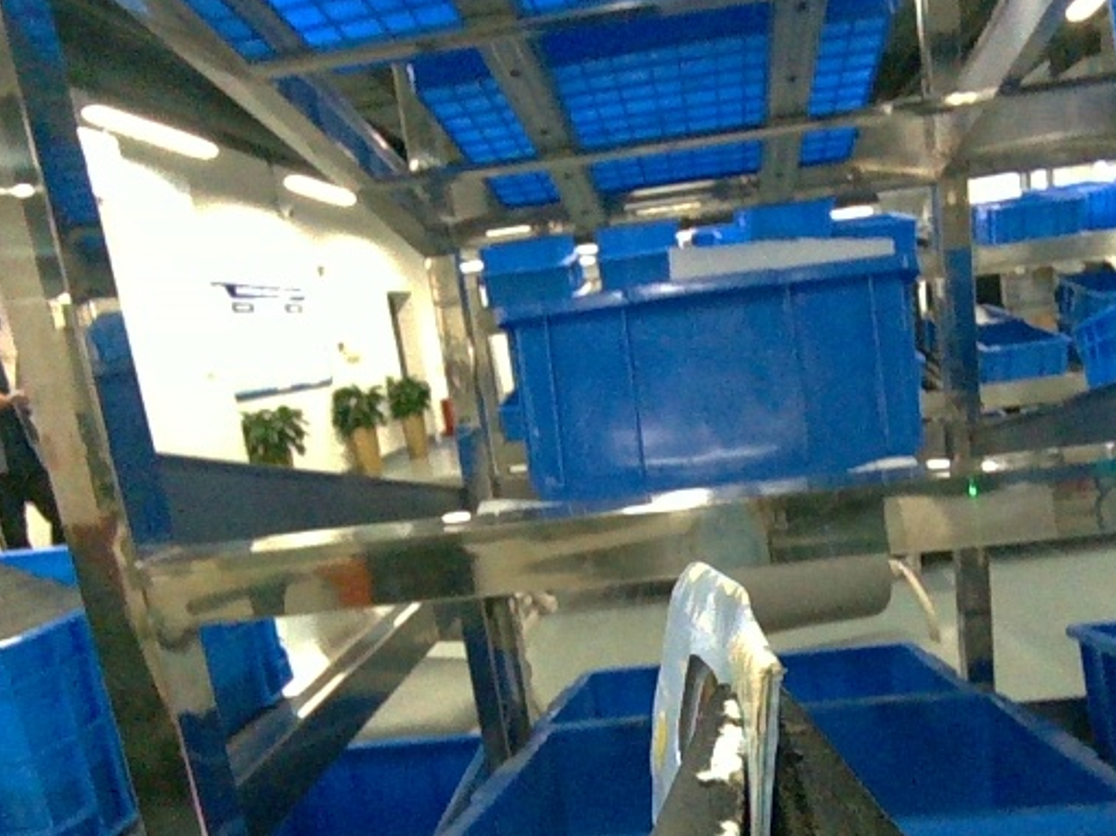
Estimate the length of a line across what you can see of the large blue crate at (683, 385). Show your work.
True span ≈ 32.6 cm
Edge pixels: (523, 405), (914, 358)
Span in the image = √((914 − 523)² + (405 − 358)²) = 394 px
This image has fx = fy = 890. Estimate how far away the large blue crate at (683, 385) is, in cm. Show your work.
Distance from the camera = focal length × true span / span in the image = 890 × 32.6 / 394 = 73.6 cm
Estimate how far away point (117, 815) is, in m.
0.600
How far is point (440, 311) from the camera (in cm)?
112.4
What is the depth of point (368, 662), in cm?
87.0
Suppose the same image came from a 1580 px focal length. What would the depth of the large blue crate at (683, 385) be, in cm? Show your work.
Distance from the camera = focal length × true span / span in the image = 1580 × 32.6 / 394 = 130.7 cm
